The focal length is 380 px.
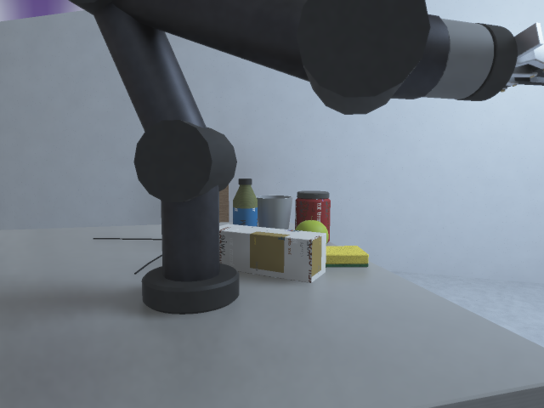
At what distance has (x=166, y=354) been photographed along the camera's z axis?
0.383 meters

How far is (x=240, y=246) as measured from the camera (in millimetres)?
670

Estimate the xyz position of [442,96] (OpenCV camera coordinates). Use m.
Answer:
(0.175, -0.110, 0.389)

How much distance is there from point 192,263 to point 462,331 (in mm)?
341

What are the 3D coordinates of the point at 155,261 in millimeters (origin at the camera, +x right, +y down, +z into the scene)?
(-230, 113, 745)

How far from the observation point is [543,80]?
0.437 metres

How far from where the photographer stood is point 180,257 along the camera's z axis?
504mm

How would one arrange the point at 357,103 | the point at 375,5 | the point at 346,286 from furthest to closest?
1. the point at 346,286
2. the point at 357,103
3. the point at 375,5

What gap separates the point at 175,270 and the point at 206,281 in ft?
0.143

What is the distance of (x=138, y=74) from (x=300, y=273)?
1.247 feet

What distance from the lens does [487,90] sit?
15.17 inches

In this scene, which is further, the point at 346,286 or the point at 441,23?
the point at 346,286

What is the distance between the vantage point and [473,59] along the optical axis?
0.357m

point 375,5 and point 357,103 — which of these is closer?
point 375,5

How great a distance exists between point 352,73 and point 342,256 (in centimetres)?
45.2

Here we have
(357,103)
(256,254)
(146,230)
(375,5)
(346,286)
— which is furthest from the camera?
(146,230)

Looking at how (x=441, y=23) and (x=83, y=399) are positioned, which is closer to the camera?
(x=83, y=399)

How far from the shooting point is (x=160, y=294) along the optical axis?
0.485 meters

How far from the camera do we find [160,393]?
1.049ft

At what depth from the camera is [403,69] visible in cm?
30.1

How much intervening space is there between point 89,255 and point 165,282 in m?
0.372

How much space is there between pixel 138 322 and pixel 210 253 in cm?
12.3

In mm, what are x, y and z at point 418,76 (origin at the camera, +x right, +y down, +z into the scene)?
(135, -117, 348)
